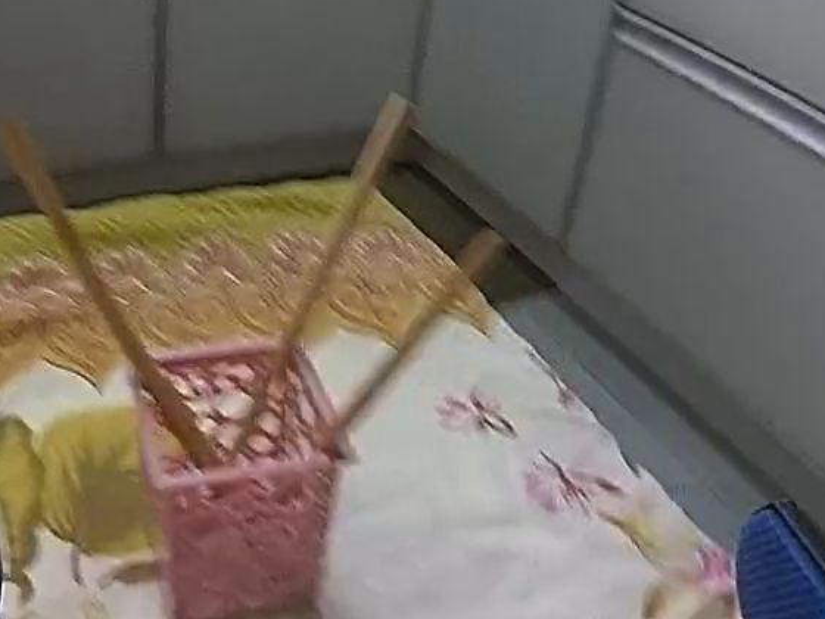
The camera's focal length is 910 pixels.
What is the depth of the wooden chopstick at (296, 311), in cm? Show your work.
Real span ≈ 16.4 cm
Edge pixels: (231, 440), (404, 99)
Span in pixels = √((404 − 231)² + (440 − 99)²) = 382 px
Distance = focal length × real span ÷ span in pixels = 910 × 16.4 ÷ 382 = 39.1 cm
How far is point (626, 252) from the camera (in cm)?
104.0
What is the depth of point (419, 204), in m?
1.377
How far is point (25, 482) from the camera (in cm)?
42.2
